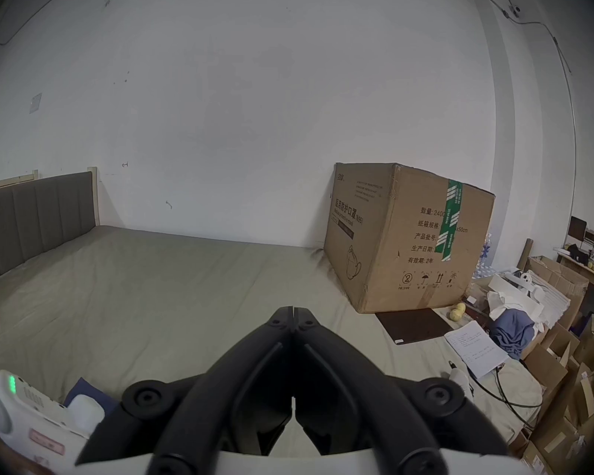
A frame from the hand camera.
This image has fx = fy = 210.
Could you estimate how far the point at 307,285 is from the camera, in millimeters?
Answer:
811mm
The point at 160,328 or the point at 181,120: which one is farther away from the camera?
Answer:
the point at 181,120
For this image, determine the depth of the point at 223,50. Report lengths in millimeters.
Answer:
808mm
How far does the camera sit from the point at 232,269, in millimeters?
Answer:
846mm
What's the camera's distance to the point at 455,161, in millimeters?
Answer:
1186mm
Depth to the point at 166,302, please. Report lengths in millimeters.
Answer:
557mm
